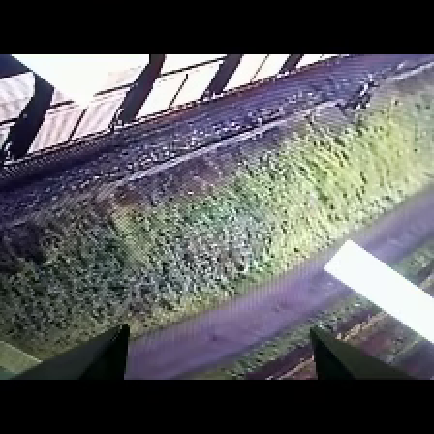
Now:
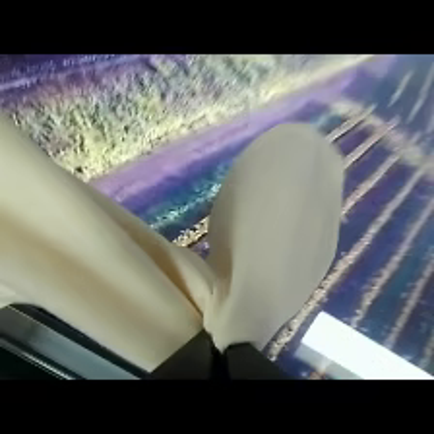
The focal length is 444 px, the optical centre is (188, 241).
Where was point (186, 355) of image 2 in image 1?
on the gripper
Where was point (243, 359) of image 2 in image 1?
on the gripper
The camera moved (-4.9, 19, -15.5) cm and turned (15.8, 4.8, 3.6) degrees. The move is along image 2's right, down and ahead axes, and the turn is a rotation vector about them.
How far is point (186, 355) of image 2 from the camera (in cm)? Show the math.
In image 1: it moves with the camera, so can't triangulate
Estimated depth ≈ 16.0 cm
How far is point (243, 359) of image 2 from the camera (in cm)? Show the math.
In image 1: it moves with the camera, so can't triangulate
Estimated depth ≈ 15.9 cm
